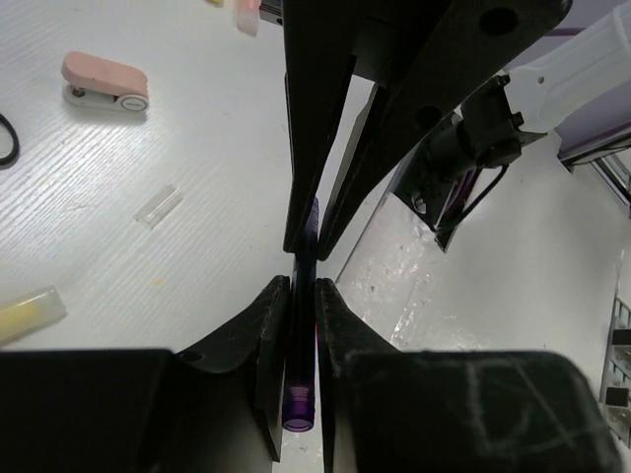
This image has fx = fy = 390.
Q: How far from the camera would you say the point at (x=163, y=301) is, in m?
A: ~0.318 meters.
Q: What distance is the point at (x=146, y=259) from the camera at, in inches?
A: ~12.6 inches.
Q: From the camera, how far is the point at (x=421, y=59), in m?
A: ~0.091 meters.
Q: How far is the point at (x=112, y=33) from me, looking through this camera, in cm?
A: ~35.1 centimeters.
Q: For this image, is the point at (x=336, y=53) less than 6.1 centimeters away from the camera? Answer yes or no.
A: No.
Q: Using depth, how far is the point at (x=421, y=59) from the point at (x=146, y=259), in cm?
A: ~28.8 centimeters.
